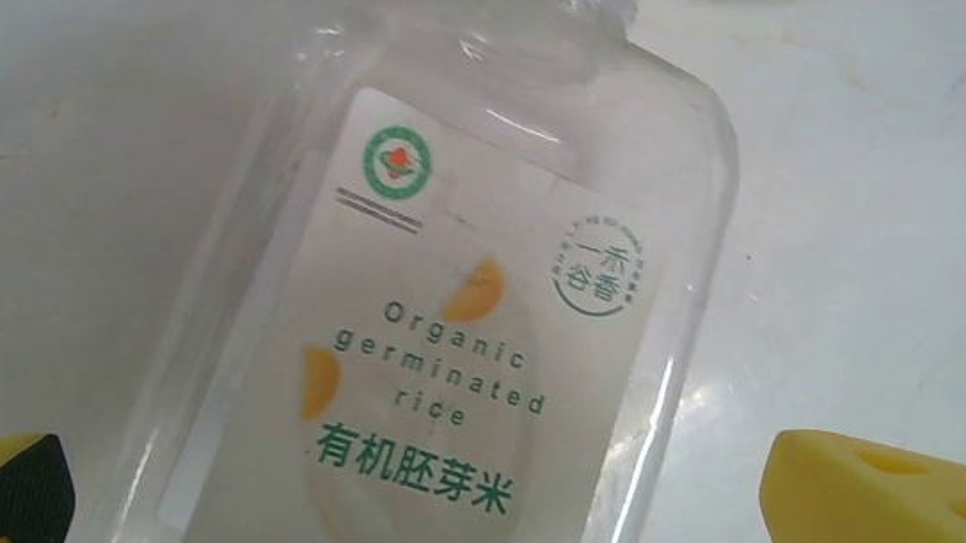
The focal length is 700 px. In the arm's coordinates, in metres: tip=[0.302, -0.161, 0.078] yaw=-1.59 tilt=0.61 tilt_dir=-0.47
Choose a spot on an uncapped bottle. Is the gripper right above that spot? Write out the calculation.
Uncapped bottle: at (421, 369)
Spot straight below the gripper: (408, 463)
Offset right in the image ~ 0.002 m
Offset up in the image ~ 0.012 m
Image right, in the arm's axes = (cos(yaw), sin(yaw)) = (cos(-1.59), sin(-1.59)) = (-0.019, -1.000)
Image up, in the arm's axes = (-sin(yaw), cos(yaw)) = (1.000, -0.019)
Move = offset right * image right + offset up * image up = 0.002 * (-0.019, -1.000) + 0.012 * (1.000, -0.019) = (0.012, -0.002) m
Goal = tip + move = (0.302, -0.161) + (0.012, -0.002) = (0.314, -0.163) m
Length of the move = sqrt(0.012**2 + (-0.002)**2) = 0.012 m
Lined up (within 0.02 m)? 0.012 < 0.02, so yes
